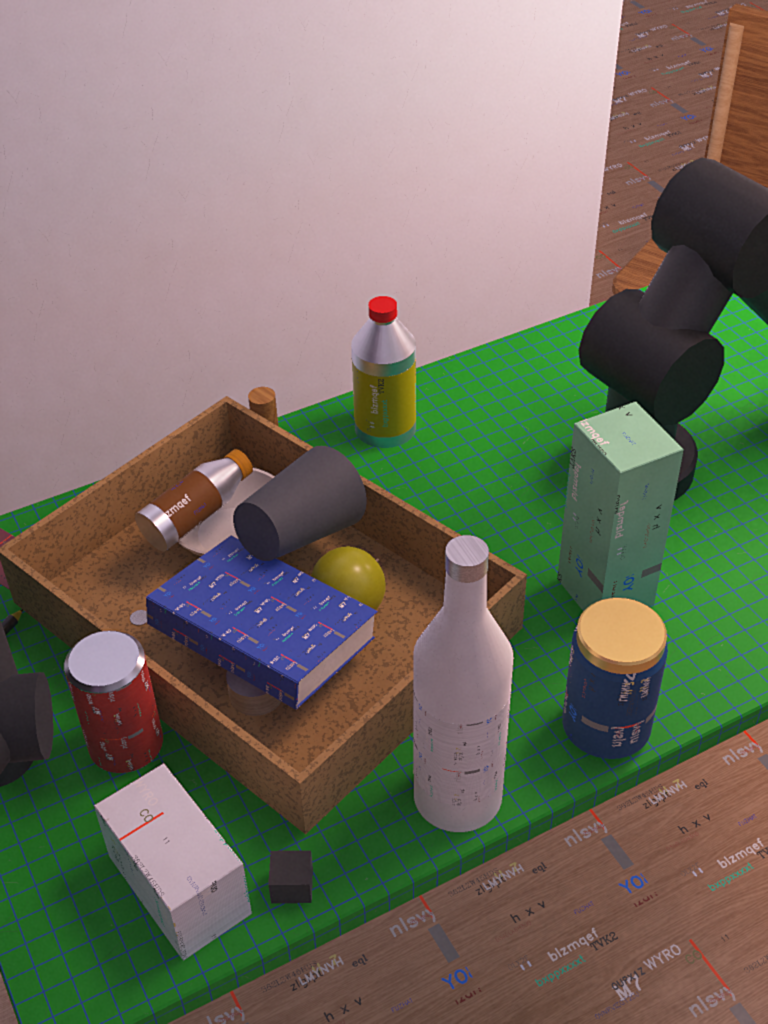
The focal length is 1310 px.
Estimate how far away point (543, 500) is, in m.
1.386
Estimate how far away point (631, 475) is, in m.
1.125
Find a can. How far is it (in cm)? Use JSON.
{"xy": [114, 701], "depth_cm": 107.6}
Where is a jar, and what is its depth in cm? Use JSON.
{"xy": [614, 678], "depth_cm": 107.1}
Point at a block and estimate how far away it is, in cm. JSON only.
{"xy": [290, 876], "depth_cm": 104.3}
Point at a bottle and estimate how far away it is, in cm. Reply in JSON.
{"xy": [384, 377], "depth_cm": 138.1}
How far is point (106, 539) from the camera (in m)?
1.349
